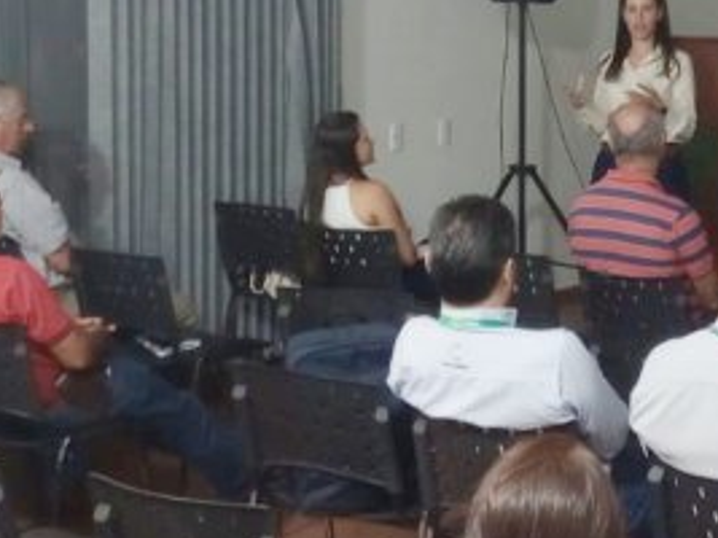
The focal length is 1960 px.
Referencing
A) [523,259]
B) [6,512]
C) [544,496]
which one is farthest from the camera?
[523,259]

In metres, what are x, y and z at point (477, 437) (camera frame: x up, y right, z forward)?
(-0.34, 0.24, 4.00)

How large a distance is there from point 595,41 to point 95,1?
2.89 m

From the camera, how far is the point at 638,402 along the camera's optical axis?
12.1 feet

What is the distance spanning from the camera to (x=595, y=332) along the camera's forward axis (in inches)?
212

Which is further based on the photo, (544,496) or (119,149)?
(119,149)

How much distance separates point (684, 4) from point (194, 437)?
17.1 feet

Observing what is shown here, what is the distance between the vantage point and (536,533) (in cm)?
196

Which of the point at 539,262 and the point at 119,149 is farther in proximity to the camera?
the point at 119,149

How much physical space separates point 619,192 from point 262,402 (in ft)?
5.16

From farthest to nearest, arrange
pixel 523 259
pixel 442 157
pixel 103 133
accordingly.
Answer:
pixel 442 157 → pixel 103 133 → pixel 523 259

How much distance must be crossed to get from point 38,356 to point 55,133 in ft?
7.91

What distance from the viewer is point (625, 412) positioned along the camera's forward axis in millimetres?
4104

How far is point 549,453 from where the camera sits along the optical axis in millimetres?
2046

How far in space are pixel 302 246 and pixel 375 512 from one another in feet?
6.52

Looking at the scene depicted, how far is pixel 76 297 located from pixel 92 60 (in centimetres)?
119

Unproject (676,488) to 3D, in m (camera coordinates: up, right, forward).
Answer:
(-0.41, 0.58, 3.59)

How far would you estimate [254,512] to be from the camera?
3259mm

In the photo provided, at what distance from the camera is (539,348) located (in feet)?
13.1

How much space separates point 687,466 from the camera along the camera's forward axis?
3.61m

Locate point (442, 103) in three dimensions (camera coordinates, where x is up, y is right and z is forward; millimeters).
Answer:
(722, 368, 8661)

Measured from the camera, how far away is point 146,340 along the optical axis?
5.97 meters

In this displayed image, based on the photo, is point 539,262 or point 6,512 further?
point 539,262
